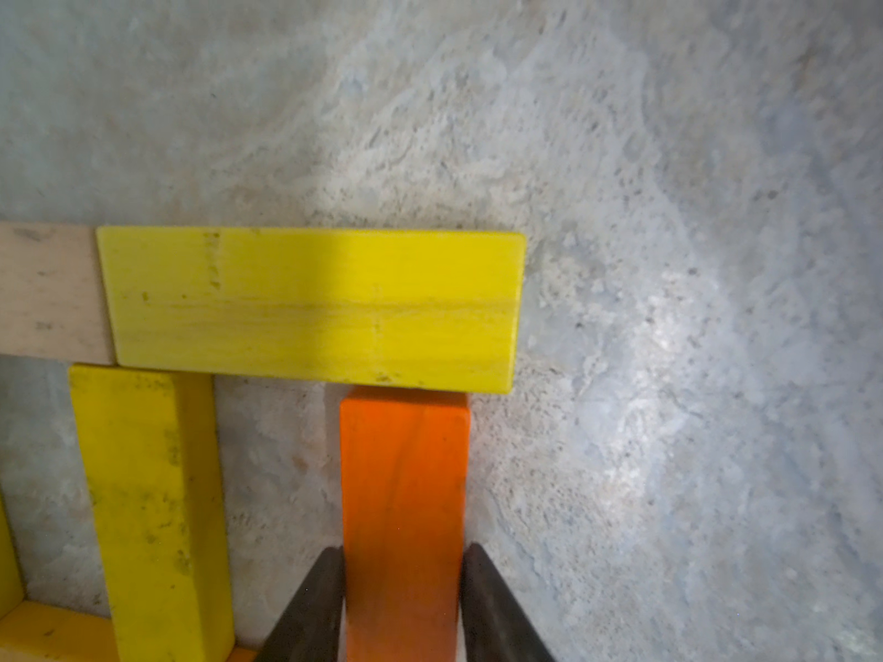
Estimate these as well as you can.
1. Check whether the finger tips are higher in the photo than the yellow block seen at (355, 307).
No.
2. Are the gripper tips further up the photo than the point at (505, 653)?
Yes.
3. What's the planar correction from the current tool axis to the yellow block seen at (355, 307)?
Shift 1 cm left and 6 cm up.
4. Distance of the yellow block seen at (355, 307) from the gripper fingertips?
The gap is 6 cm.
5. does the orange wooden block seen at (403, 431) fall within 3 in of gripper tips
Yes
